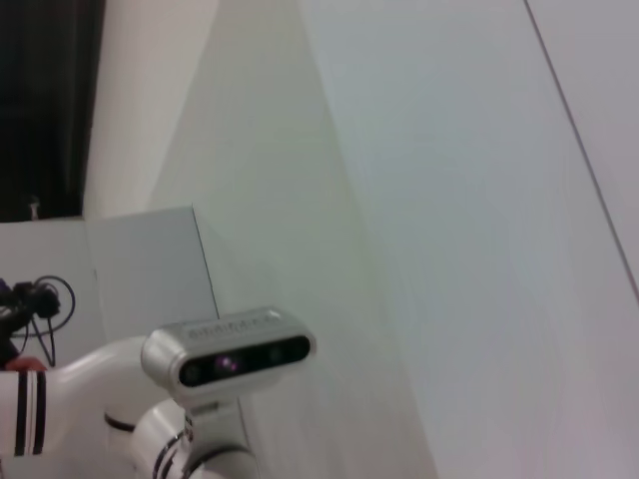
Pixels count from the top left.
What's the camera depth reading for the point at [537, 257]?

The estimated depth of the point at [537, 257] from the camera is 0.61 m.

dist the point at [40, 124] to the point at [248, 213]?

The distance of the point at [40, 124] from the point at [248, 213] is about 3.75 m.

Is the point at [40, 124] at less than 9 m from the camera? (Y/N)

Y

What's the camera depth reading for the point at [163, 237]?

As far as I can tell, the point at [163, 237] is 2.15 m from the camera.

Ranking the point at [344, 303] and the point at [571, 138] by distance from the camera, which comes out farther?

Seen from the camera, of the point at [344, 303] and the point at [571, 138] the further one is the point at [344, 303].

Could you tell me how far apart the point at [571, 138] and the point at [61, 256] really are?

The 3D distance between the point at [571, 138] and the point at [61, 256] comes to 1.90 m.

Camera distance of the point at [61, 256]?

The estimated depth of the point at [61, 256] from the camera is 2.08 m.

